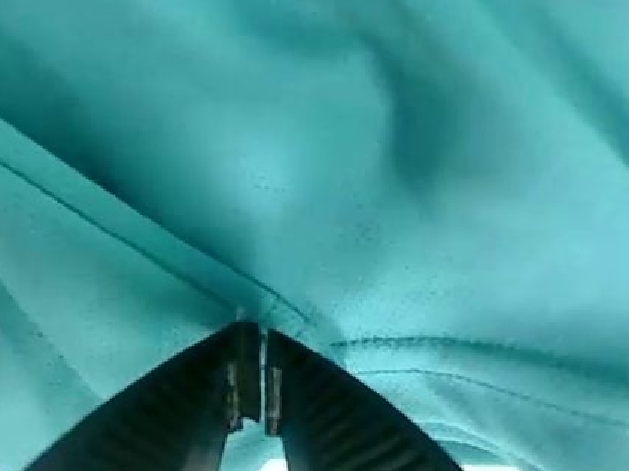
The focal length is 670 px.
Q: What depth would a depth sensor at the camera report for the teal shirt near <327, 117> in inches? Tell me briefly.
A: 4.9 inches.
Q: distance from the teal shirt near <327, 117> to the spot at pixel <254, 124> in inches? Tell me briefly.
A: My estimate is 0.5 inches.
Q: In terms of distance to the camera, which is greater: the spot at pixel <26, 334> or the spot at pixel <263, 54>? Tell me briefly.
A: The spot at pixel <26, 334>, I'd say.
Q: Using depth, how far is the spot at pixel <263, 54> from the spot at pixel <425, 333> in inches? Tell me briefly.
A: About 2.6 inches apart.
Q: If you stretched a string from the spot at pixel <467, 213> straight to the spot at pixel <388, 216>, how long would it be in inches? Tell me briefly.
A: Best guess: 0.6 inches.
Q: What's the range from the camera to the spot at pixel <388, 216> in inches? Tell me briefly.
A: Somewhere near 5.1 inches.
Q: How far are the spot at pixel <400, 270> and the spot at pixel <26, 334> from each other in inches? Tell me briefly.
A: 3.2 inches or so.
